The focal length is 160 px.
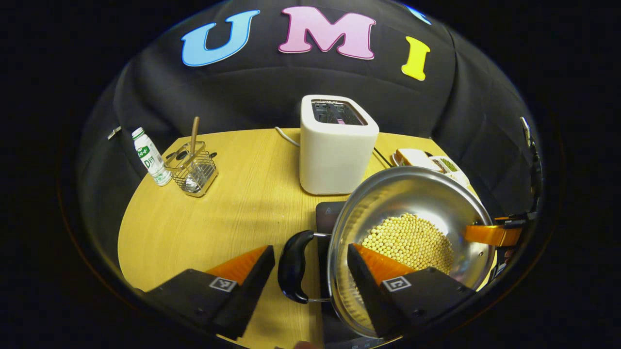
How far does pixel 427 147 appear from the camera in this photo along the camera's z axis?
1.502 ft

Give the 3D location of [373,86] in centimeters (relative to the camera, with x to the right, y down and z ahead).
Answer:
(25.2, -40.5, 46.5)

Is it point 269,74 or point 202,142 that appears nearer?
point 202,142

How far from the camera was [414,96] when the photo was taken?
490 millimetres

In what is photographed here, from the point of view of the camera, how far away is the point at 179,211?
263 mm

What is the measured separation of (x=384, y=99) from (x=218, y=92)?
67.1 centimetres

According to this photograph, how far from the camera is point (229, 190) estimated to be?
0.319 meters

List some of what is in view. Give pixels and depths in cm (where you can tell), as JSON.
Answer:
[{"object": "pot", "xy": [412, 209], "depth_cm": 21.7}, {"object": "beans", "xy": [409, 240], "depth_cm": 18.5}, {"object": "small bottle", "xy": [150, 157]}, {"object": "wire utensil basket", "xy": [194, 169]}, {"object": "toaster", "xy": [337, 145], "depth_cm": 21.5}]

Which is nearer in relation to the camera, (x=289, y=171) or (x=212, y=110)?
(x=289, y=171)

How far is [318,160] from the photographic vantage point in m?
0.238

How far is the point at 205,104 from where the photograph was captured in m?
0.464

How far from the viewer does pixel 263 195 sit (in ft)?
1.026

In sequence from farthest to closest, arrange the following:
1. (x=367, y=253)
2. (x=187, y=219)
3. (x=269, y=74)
(x=269, y=74), (x=187, y=219), (x=367, y=253)

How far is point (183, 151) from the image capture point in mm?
297

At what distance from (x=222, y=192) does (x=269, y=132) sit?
30.4cm

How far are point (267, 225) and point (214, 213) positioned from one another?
12.3cm

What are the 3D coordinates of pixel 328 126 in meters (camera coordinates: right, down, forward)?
(0.027, -0.079, 0.202)

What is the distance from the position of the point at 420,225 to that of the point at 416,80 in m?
0.682
